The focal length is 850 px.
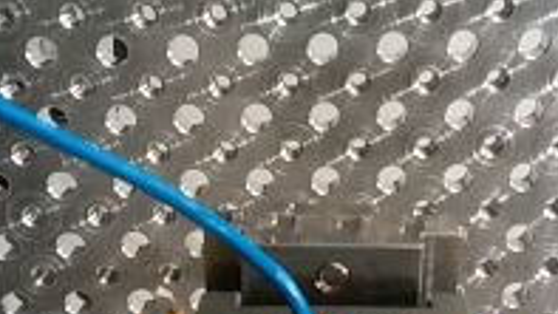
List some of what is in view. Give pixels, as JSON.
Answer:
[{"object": "cable", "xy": [4, 114]}]

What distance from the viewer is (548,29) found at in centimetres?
24.1

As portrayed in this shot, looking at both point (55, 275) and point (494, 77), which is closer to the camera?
point (494, 77)

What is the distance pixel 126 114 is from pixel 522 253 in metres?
0.128

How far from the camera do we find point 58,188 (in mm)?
263

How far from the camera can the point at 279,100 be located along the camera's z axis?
251 millimetres

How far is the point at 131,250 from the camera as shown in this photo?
0.883ft

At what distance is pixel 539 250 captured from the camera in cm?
26.1

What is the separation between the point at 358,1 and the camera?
9.52 inches

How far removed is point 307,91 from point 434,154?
0.042 m

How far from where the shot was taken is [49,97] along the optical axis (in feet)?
0.834

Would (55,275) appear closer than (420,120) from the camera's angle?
No

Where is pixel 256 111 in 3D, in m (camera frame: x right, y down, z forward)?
(-0.007, -0.013, 0.252)

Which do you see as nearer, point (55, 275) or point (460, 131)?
point (460, 131)

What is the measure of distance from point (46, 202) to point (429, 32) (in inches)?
4.92

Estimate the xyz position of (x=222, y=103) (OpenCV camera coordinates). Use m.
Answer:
(-0.016, -0.016, 0.252)

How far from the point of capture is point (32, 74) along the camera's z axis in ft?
0.828
